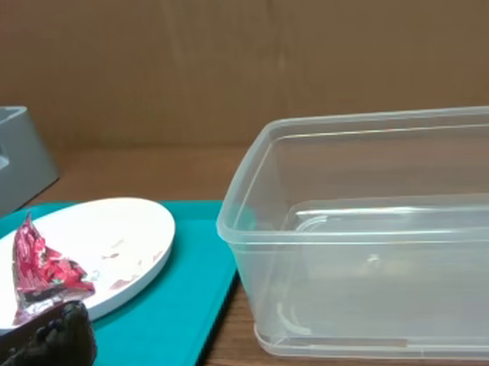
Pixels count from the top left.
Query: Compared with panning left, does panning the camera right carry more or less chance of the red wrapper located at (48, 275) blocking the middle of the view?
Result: less
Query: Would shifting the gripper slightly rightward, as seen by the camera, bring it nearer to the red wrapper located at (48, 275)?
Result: no
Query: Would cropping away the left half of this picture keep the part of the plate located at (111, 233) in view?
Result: no
